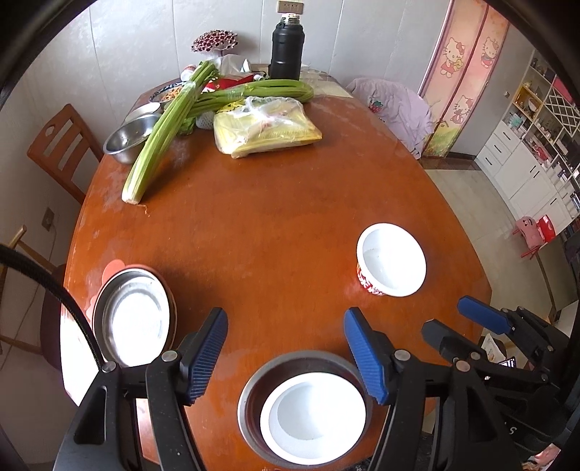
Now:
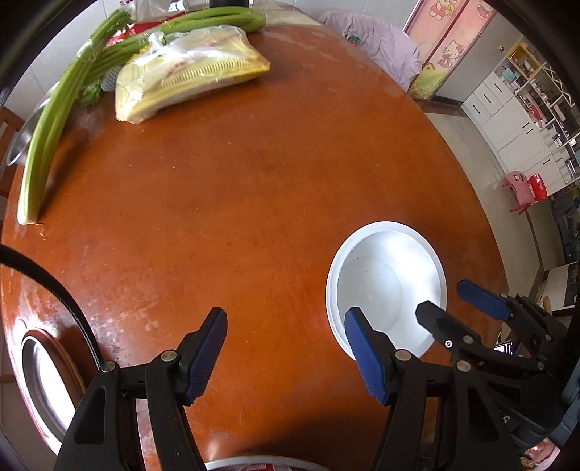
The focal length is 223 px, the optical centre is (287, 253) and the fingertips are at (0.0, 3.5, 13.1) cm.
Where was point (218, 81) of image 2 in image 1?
[291, 142]
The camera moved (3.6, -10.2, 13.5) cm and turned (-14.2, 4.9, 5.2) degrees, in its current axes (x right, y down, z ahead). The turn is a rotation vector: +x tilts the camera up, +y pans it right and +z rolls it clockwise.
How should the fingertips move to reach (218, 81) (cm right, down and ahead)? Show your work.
Same point in image 1: (291, 142)
Lens distortion: too large to triangulate
Estimated depth ≈ 20.2 cm
Right of the camera ≈ -8.5 cm
Down from the camera ≈ -21.0 cm
Offset = (right, down, depth) - fingertips = (-8.5, -21.0, 20.2) - (0.0, 3.5, 13.1) = (-8.5, -24.5, 7.1) cm
If I closed now, would that point be between the fingertips? no
